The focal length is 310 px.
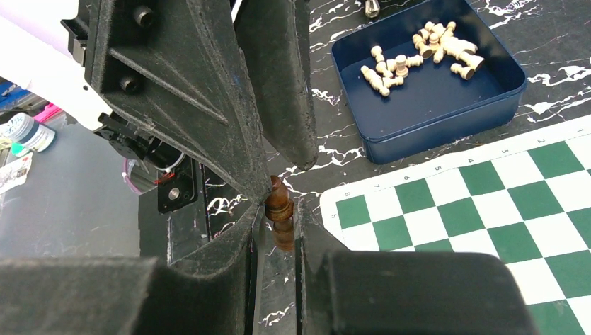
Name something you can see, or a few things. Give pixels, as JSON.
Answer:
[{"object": "blue tray", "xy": [433, 117]}]

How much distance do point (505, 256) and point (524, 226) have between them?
0.121ft

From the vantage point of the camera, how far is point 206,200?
46.7 centimetres

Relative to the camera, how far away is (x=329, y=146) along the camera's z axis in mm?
431

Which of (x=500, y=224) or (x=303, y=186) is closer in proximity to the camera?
(x=500, y=224)

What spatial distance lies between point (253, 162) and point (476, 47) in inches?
16.15

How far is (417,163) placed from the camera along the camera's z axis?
1.230 feet

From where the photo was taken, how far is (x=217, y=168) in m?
0.130

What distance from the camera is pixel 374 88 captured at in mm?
436

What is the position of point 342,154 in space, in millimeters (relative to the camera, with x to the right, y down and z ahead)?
(64, -17, 418)

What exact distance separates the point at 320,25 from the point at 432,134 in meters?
0.318

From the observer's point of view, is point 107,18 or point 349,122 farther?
point 349,122

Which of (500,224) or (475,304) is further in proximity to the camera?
(500,224)

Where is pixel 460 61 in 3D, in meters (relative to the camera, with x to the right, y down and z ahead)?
(0.224, -0.144, 0.415)

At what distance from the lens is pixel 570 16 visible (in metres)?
0.392

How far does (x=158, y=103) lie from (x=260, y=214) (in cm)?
6.4

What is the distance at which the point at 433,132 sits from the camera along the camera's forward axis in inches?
13.74

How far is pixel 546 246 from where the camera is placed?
0.291 meters
